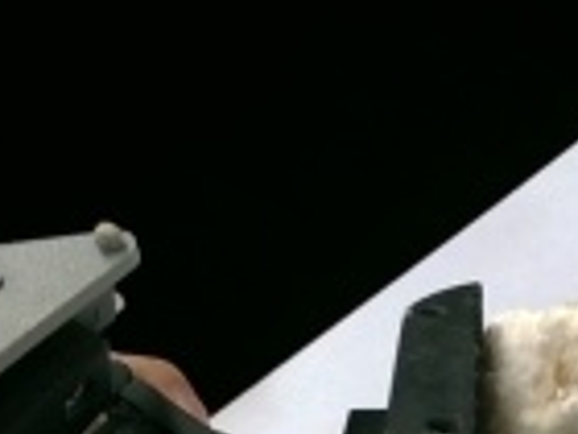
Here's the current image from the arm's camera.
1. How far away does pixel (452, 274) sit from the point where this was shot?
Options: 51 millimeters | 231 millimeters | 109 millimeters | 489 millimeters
489 millimeters
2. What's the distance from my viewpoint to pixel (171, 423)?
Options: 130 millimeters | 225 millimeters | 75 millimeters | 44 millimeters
225 millimeters
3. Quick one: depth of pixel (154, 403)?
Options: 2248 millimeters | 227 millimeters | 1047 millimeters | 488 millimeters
227 millimeters
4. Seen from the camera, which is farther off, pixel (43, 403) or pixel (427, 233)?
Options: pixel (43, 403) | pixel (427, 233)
pixel (427, 233)
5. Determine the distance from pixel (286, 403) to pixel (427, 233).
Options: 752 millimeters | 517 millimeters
752 millimeters
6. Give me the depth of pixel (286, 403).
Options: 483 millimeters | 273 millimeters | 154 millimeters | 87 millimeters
483 millimeters
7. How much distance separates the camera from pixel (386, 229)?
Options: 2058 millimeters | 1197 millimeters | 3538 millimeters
1197 millimeters
